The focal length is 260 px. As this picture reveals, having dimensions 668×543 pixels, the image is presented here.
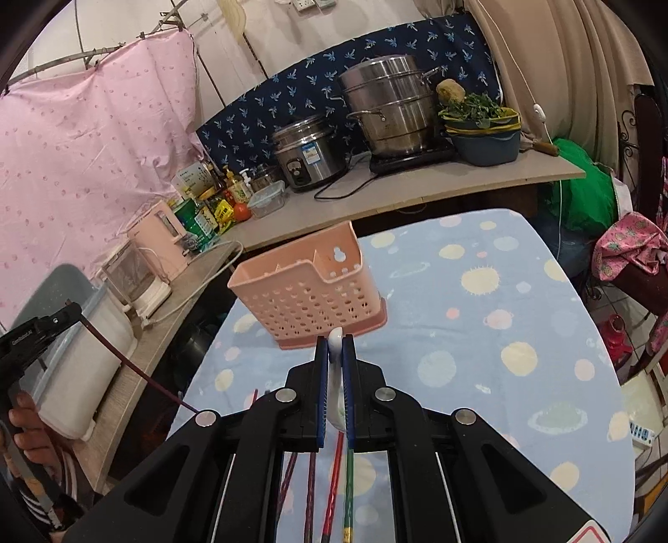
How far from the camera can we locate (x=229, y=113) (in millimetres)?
988

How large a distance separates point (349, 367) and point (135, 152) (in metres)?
1.233

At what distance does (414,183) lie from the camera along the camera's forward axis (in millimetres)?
632

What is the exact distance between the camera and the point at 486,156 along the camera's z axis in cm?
54.7

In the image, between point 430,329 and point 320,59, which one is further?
point 320,59

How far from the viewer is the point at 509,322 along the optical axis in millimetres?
272

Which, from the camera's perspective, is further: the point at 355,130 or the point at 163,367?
the point at 355,130

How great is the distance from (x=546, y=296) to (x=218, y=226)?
1.160 metres

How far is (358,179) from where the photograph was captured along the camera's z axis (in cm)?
81.3

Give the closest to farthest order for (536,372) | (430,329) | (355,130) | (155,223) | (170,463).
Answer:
(170,463) → (536,372) → (430,329) → (155,223) → (355,130)

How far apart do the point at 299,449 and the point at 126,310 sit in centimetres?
88.1

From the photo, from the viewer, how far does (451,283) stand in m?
0.368

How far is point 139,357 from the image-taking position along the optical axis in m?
0.462

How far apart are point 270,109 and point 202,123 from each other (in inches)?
17.89

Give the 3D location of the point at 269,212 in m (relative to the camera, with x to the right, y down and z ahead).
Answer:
(-0.240, -0.250, 0.903)

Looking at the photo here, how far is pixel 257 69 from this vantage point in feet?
2.978

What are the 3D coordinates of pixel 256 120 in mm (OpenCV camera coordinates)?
(-375, -753, 1011)

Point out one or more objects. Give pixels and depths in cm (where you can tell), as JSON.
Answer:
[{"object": "white spoon", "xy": [335, 376]}, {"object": "utensil holder", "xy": [309, 292], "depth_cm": 32.8}]
